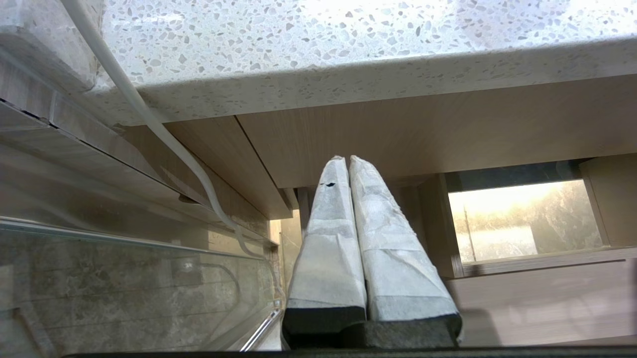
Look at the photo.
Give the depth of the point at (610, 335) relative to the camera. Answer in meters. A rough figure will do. Roughly 0.65 m.
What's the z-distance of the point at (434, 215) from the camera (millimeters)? About 626 mm.
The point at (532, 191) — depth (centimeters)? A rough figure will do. Close to 97 cm.
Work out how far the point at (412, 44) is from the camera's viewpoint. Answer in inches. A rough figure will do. About 7 in.
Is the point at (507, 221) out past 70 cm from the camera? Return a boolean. true
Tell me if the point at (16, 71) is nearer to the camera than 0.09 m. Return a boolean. false
